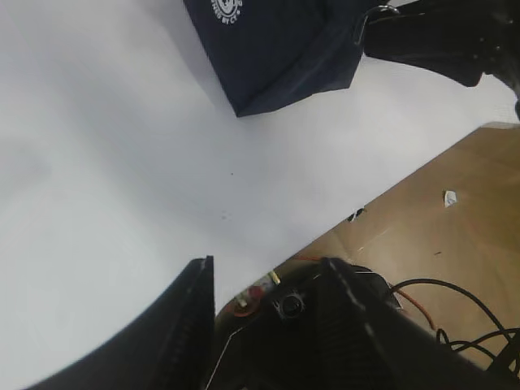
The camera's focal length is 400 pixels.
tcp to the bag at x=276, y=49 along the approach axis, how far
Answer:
Approximately 7.9 inches.
